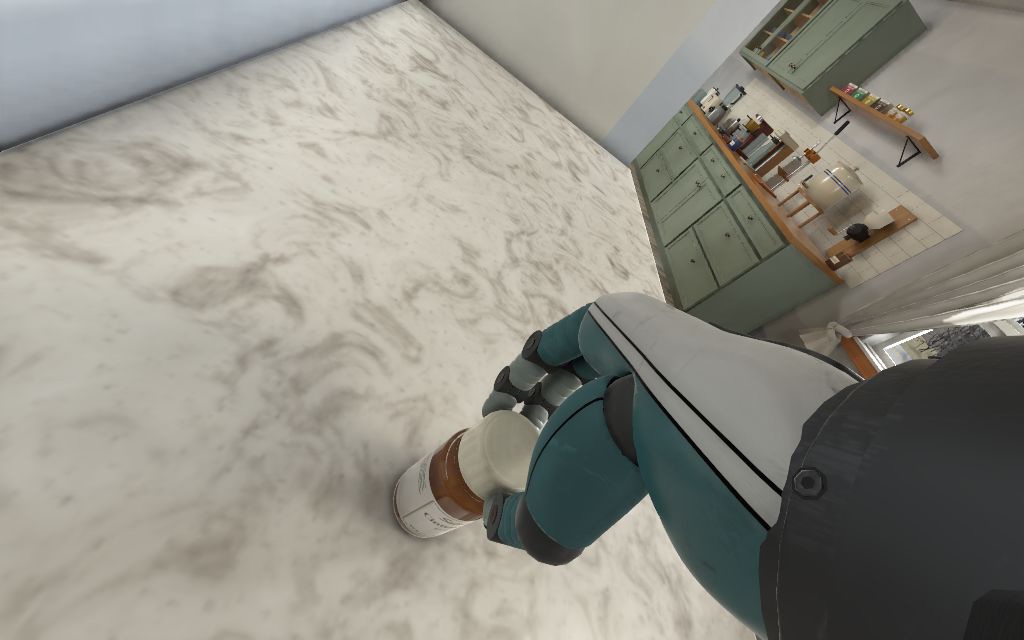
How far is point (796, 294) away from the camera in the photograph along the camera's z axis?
8.267 feet

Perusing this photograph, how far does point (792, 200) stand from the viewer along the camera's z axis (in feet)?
9.929

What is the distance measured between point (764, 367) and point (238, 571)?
0.752 feet

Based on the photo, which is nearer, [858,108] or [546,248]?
[546,248]

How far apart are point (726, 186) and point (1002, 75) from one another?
1456 mm

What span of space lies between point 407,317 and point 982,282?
2.750m

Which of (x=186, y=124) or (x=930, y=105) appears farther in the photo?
(x=930, y=105)

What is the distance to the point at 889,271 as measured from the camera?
7.249ft

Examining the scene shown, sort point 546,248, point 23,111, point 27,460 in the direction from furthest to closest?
point 546,248 → point 23,111 → point 27,460

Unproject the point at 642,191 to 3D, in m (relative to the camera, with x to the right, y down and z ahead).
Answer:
(1.533, -1.510, 4.342)

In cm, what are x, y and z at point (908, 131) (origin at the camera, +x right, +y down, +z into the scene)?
(245.6, -116.7, 228.9)

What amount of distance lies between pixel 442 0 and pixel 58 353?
3.056 feet

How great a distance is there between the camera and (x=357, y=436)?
0.233 metres

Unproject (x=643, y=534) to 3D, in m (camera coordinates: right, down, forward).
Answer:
(0.113, 0.185, 0.319)

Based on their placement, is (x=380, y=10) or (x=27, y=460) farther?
(x=380, y=10)

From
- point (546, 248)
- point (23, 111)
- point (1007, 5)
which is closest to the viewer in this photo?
point (23, 111)

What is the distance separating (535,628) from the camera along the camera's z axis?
22.9cm

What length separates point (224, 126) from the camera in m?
0.311

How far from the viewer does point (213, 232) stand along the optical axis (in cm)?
25.5

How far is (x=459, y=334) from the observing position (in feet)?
1.077

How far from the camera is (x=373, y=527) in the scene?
0.692 ft

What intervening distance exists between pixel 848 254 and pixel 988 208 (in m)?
0.576

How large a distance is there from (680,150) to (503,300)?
4.264 metres
